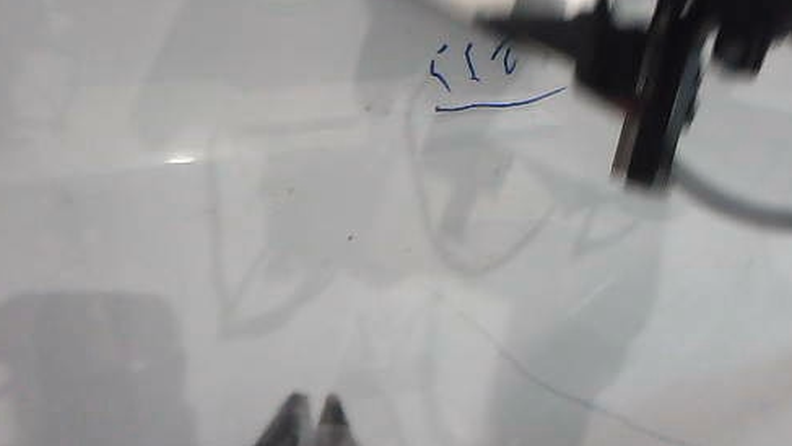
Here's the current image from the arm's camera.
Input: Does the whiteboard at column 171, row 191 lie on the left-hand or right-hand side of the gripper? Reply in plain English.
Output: Hmm, left.
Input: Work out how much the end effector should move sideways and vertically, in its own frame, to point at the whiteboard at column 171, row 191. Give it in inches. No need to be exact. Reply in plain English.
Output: Move 4in to the left and 4in down.
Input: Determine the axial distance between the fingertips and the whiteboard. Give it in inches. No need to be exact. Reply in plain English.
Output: Around 8in to go.
